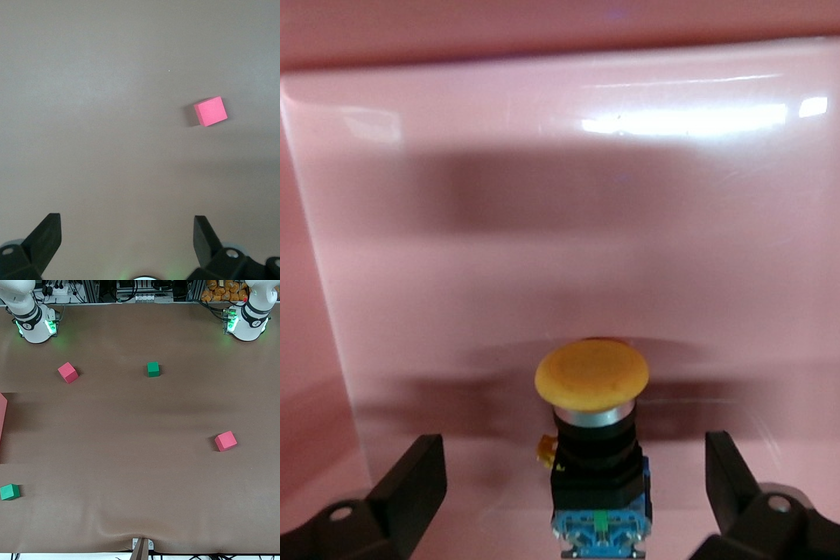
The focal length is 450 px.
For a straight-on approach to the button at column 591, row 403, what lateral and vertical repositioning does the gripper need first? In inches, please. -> Right by 0.2 in / up by 0.9 in.
